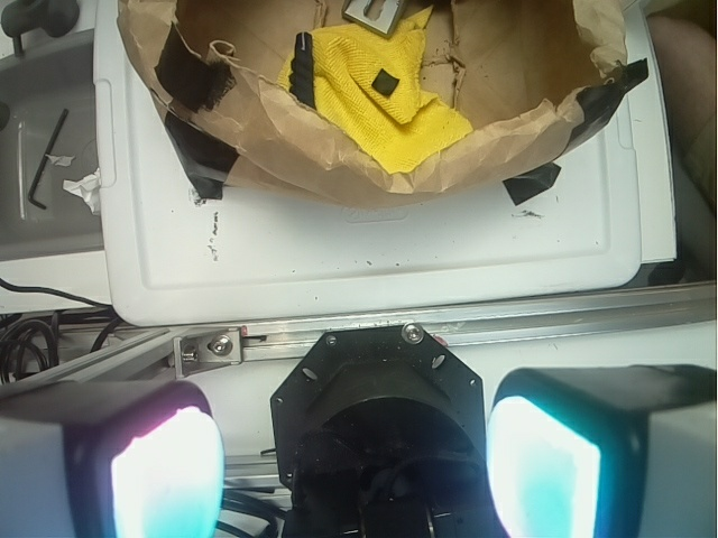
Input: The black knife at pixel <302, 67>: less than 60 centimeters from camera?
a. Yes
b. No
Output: a
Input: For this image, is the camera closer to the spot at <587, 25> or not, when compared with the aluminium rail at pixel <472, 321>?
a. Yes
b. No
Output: a
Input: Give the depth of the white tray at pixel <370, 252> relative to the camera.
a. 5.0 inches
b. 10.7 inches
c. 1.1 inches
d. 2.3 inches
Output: b
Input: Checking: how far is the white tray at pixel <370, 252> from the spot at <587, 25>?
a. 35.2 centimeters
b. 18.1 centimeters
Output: b
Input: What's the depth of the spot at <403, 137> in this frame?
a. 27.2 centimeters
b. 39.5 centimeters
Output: a
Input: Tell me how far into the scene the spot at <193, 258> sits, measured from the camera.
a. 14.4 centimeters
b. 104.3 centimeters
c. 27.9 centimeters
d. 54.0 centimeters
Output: c
